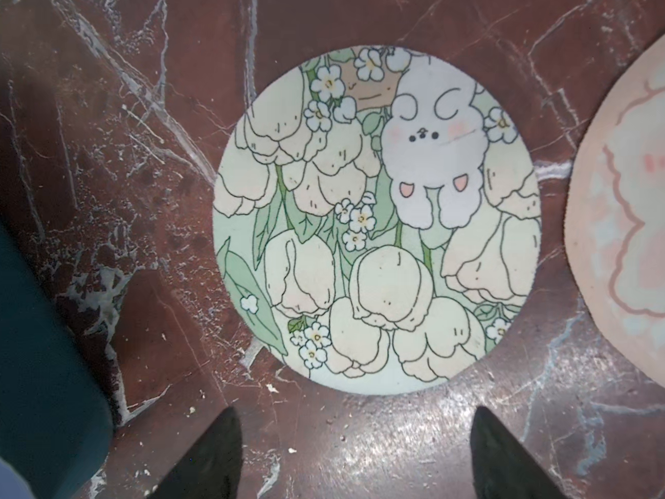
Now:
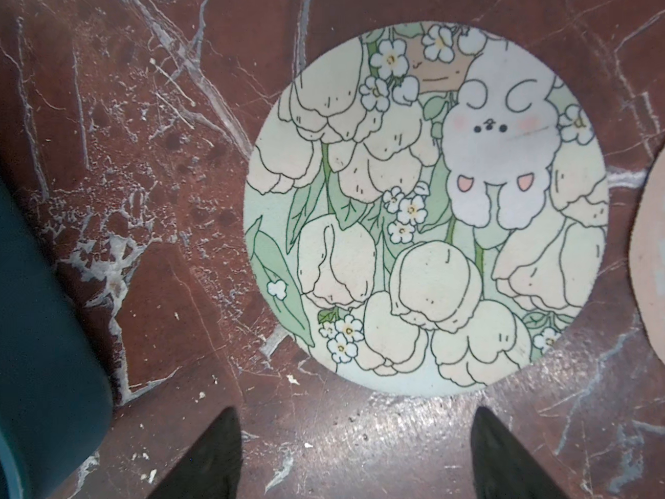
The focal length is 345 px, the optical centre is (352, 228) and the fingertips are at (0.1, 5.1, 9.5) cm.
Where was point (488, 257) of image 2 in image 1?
[435, 256]
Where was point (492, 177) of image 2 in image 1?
[431, 181]
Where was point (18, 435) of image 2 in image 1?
[19, 451]
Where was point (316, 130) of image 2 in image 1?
[270, 154]
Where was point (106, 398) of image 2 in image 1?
[107, 419]
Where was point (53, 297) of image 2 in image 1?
[53, 326]
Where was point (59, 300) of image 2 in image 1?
[58, 329]
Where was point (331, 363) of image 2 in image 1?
[304, 370]
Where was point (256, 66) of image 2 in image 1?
[213, 102]
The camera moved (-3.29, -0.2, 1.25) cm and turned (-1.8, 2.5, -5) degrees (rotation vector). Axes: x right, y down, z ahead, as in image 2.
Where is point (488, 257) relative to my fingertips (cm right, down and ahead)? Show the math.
Match in image 1: (435, 256)
Lens distortion: small
Without the rotation = (435, 256) rotated by (1.8, -2.5, 5) degrees = (417, 251)
Parallax in x = 417 - 488 = -71 px
Pixels from centre = 417 - 352 = 65 px
Depth = (focal length · move right - pixels from centre · move ahead) / parallax = (345 · (-3.29) - 65 · 1.25) / (-71) = (-1135.05 - 81.25) / (-71) = -1216.3 / (-71) = 17.1 cm
Right of the camera = (x - centre x) · depth / focal length = (488 - 352) · 17.1 / 345 = 6.7 cm
Down from the camera = (y - centre y) · depth / focal length = (257 - 228) · 17.1 / 345 = 1.4 cm
From the fingertips = (right, down, depth) - fingertips = (6.7, 1.4, 17.1) - (0.1, 5.1, 9.5) = (6.6, -3.7, 7.6) cm
Is that point where the fingertips would close? no
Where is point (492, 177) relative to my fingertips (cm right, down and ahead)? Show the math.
Match in image 1: (431, 181)
Lens distortion: small
Without the rotation = (431, 181) rotated by (1.8, -2.5, 5) degrees = (420, 177)
Parallax in x = 420 - 492 = -72 px
Pixels from centre = 420 - 352 = 68 px
Depth = (focal length · move right - pixels from centre · move ahead) / parallax = (345 · (-3.29) - 68 · 1.25) / (-72) = (-1135.05 - 85) / (-72) = -1220.05 / (-72) = 16.9 cm
Right of the camera ≈ 6.9 cm
Down from the camera ≈ -2.3 cm
From the fingertips = (right, down, depth) - fingertips = (6.9, -2.3, 16.9) - (0.1, 5.1, 9.5) = (6.8, -7.4, 7.4) cm
Is that point where the fingertips would close? no
